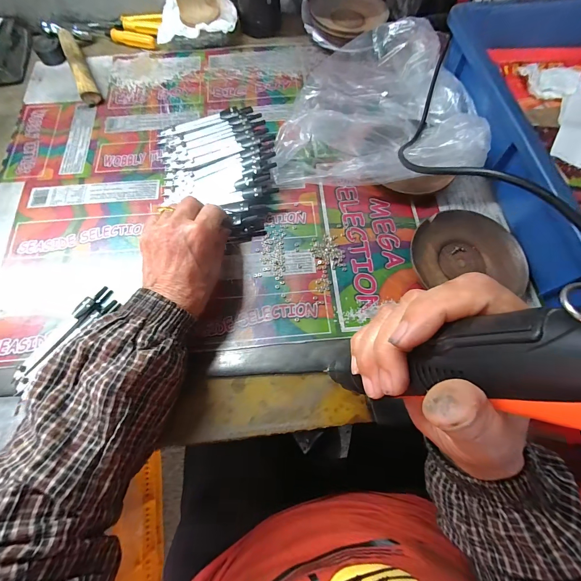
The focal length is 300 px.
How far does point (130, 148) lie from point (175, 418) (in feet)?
1.12

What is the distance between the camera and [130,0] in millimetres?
454

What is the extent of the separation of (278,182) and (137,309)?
0.675 feet

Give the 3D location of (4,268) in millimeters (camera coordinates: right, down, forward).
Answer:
(-315, -25, 325)

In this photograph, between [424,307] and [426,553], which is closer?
[424,307]

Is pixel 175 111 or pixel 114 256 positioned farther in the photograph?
pixel 175 111

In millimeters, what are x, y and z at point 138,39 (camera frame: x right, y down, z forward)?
(-229, -379, 445)

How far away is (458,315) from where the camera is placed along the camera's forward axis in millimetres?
123

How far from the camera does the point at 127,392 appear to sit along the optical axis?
20.8cm

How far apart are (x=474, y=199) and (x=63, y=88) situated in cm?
58.6

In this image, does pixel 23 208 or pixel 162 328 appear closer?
pixel 162 328

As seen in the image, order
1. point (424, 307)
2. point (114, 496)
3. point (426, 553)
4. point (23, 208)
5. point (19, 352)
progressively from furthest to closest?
point (23, 208) > point (19, 352) > point (426, 553) > point (114, 496) > point (424, 307)

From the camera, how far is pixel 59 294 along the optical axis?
0.31m

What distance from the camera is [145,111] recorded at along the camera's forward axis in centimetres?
40.9

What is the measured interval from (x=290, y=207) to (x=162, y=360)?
0.722 feet

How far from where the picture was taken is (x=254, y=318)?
30.1cm

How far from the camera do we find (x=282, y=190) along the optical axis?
35.9cm

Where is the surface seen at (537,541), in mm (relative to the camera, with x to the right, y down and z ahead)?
(142, 144, 169)

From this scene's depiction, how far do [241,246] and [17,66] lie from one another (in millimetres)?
447

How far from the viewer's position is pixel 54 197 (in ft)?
1.18

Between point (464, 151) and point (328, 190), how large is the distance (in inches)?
5.77

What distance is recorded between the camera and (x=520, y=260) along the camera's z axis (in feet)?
1.01

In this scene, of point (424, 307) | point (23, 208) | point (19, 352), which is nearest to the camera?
point (424, 307)
